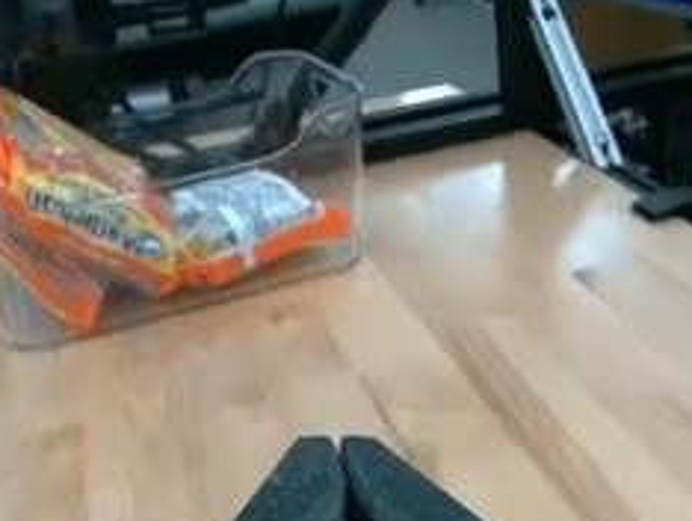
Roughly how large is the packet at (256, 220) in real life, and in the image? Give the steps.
Physical size ~ 9.0 cm
Edges: (182, 242), (321, 202)
Apparent size = sqrt((321 - 182)**2 + (242 - 202)**2) = 145 px
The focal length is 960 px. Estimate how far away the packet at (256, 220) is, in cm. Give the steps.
Depth = focal length * physical size / apparent size = 960 * 9.0 / 145 = 59.6 cm
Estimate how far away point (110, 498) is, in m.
0.426
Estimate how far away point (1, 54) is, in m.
0.535
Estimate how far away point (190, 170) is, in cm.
72.8
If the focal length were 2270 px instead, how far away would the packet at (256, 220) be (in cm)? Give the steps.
Depth = focal length * physical size / apparent size = 2270 * 9.0 / 145 = 140.9 cm
